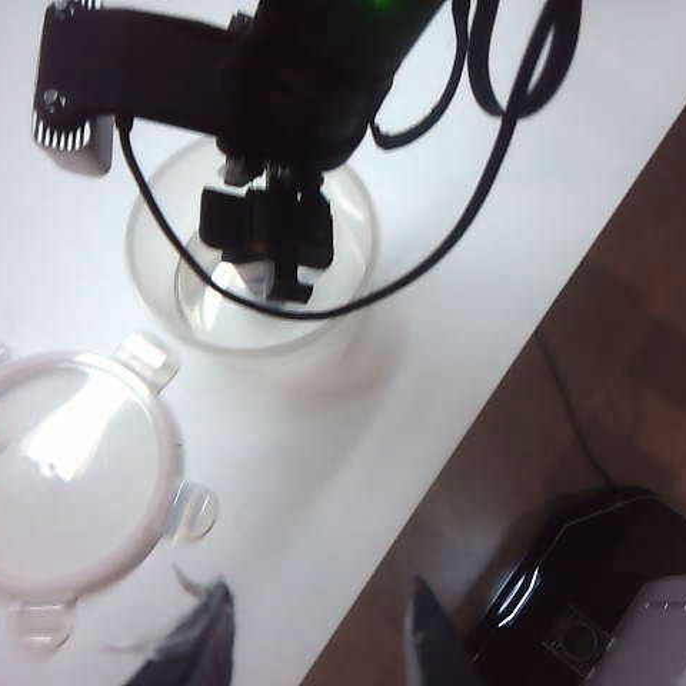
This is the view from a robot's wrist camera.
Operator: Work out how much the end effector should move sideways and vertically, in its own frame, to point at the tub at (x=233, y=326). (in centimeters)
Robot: Go 10 centimeters left and 13 centimeters down.
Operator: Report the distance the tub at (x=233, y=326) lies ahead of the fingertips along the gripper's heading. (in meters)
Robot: It's 0.34 meters.
